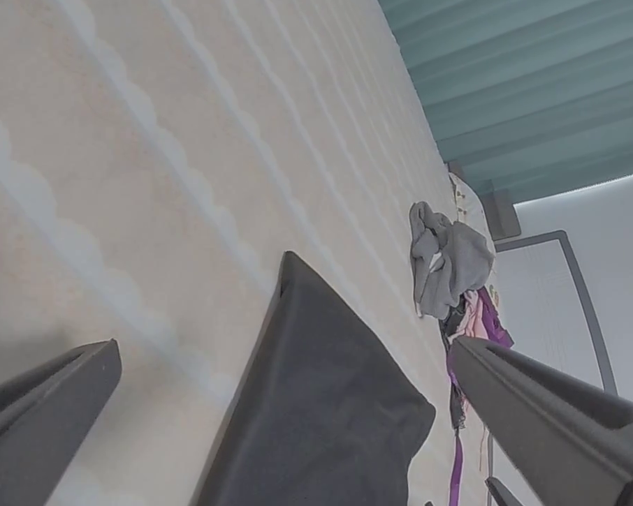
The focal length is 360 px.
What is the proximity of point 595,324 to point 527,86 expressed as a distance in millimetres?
1035

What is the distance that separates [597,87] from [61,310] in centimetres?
196.1

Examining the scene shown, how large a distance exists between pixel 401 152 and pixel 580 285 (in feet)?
3.782

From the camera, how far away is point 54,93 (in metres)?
0.124

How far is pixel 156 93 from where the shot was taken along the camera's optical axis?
177 millimetres

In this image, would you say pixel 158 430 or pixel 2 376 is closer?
pixel 2 376

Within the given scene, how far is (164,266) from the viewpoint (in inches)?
6.89

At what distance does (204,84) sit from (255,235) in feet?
0.355

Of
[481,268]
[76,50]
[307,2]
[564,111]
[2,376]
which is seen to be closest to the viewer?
[2,376]

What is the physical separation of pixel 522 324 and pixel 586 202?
0.798m

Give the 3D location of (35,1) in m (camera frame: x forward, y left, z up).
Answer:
(0.110, 0.129, 0.109)

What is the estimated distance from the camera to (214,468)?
17.6 centimetres

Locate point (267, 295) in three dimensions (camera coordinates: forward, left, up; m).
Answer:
(0.249, 0.033, -0.029)

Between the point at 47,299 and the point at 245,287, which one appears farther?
the point at 245,287

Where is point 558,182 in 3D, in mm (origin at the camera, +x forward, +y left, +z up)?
(1715, -1290, 318)

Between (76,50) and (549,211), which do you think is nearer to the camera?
(76,50)

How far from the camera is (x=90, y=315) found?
0.448 feet

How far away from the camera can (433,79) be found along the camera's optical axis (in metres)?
1.502

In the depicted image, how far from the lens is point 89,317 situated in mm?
136

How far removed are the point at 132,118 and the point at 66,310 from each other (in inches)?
3.91

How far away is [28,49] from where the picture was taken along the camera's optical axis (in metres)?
0.110

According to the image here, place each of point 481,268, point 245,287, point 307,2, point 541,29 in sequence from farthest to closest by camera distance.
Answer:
1. point 541,29
2. point 481,268
3. point 307,2
4. point 245,287

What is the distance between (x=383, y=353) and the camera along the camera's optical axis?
1.216 ft
